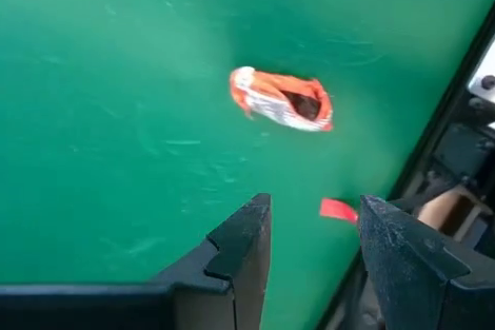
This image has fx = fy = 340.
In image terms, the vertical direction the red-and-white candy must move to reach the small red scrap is down.
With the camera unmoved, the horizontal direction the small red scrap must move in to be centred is left.
